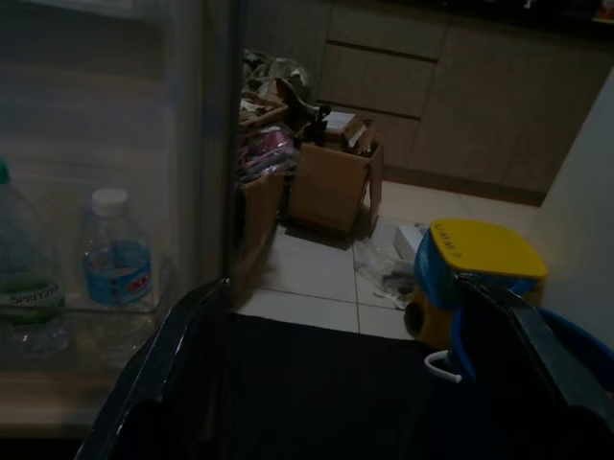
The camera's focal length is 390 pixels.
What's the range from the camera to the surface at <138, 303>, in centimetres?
The depth of the surface at <138, 303> is 33.6 cm.
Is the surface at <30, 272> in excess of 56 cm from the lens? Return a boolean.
False
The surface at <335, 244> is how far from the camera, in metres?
The camera sees the surface at <335, 244> at a depth of 1.138 m.
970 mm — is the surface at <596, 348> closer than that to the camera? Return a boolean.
True
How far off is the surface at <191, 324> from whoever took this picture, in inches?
The distance between the lens and the surface at <191, 324> is 3.2 in.
